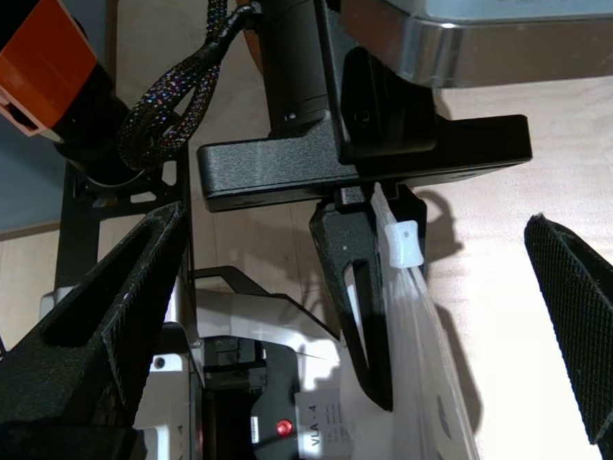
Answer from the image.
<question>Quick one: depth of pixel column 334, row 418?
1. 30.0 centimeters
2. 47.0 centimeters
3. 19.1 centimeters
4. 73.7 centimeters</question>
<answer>4</answer>
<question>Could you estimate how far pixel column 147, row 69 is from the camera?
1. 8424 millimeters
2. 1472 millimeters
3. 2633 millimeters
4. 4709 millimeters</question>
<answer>2</answer>
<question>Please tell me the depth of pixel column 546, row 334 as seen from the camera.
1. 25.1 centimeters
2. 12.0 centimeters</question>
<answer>1</answer>
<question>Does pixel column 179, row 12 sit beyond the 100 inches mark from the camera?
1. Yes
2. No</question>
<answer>2</answer>
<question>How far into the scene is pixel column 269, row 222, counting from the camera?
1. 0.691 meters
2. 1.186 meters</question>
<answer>2</answer>
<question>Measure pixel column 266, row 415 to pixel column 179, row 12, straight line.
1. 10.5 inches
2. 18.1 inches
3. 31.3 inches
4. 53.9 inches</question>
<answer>4</answer>
